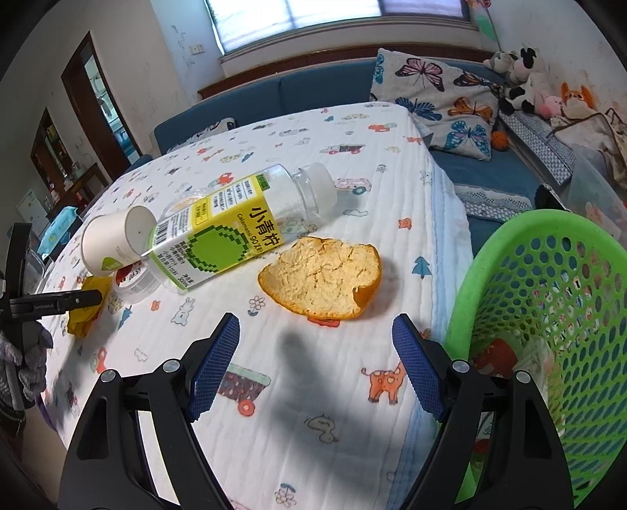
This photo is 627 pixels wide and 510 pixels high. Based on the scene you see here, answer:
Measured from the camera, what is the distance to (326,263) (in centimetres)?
16.2

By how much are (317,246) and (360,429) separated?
0.388 ft

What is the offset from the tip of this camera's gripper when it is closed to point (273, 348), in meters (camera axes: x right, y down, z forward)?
(-0.028, 0.023, 0.011)

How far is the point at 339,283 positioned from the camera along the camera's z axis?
6.02 inches

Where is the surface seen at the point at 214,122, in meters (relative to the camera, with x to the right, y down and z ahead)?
(-0.620, -0.792, 1.226)

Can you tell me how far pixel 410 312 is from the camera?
133 millimetres

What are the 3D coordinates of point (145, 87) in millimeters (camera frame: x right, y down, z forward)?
(-1285, -1249, 1152)

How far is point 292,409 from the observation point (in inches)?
4.41

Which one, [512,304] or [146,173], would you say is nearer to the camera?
[512,304]

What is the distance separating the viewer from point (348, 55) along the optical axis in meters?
1.040

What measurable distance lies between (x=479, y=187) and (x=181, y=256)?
80.4 centimetres

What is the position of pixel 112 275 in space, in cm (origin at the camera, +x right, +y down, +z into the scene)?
(-28.2, 3.1, 24.5)

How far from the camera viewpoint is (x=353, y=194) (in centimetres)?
22.2

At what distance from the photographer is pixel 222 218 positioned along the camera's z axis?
0.523ft

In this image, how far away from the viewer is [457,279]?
13.9 centimetres

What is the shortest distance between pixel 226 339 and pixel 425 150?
0.934 ft

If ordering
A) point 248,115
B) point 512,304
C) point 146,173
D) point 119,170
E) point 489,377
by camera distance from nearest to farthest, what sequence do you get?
point 489,377 → point 512,304 → point 146,173 → point 248,115 → point 119,170

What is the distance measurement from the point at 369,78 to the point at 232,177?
0.983 meters

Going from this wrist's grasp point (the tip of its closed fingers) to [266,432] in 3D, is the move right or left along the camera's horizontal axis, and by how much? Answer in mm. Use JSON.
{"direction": "left", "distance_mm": 29}

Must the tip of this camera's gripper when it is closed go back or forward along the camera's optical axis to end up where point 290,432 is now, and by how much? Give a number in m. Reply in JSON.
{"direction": "back", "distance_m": 0.026}

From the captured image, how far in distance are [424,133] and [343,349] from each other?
0.459 m

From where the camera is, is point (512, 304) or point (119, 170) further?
point (119, 170)

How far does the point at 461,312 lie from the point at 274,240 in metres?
0.143

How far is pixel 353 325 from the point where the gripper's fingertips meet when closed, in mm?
24

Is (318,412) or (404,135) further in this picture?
(404,135)

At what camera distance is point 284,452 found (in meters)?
0.095

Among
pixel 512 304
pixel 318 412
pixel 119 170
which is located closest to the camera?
pixel 318 412
